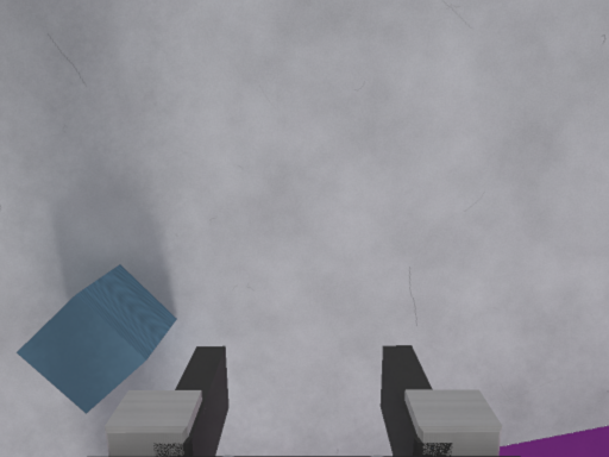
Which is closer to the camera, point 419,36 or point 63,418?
point 419,36

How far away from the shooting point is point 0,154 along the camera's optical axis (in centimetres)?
26.5

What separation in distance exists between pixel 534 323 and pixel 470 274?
0.183ft

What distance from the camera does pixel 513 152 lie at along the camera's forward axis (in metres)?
0.25

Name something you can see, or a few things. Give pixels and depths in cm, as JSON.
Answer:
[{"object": "cube", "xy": [99, 338], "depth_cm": 23.4}]

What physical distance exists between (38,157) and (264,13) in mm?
165

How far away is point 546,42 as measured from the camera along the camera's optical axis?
23.9 centimetres

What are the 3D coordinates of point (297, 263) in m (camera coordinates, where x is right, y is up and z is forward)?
(-0.004, -0.023, 0.275)

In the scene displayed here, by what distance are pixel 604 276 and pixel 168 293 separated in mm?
283

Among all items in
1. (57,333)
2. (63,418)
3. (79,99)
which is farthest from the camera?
(63,418)

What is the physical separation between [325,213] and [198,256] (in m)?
0.09

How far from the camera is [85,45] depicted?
248 millimetres

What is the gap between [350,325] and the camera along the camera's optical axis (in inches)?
11.15

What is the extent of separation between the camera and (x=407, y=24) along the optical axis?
0.785ft

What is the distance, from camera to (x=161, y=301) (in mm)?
284

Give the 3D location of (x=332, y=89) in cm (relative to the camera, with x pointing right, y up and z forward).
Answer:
(1.6, 8.1, 24.9)

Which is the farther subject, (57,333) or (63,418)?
(63,418)

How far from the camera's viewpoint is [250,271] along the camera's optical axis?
0.909ft
